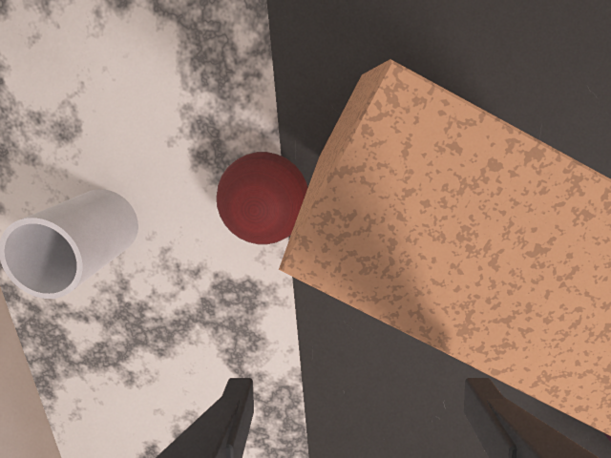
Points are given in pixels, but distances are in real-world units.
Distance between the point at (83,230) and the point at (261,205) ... 12.3 cm
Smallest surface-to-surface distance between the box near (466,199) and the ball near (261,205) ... 1.3 cm
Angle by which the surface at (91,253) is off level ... 90°
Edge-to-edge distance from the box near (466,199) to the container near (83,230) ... 15.9 cm
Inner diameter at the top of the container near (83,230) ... 5.0 cm
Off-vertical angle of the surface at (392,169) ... 90°
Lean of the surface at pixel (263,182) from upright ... 55°
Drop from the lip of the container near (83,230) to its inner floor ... 8.0 cm
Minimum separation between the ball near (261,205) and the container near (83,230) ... 8.3 cm
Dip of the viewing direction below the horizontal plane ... 72°
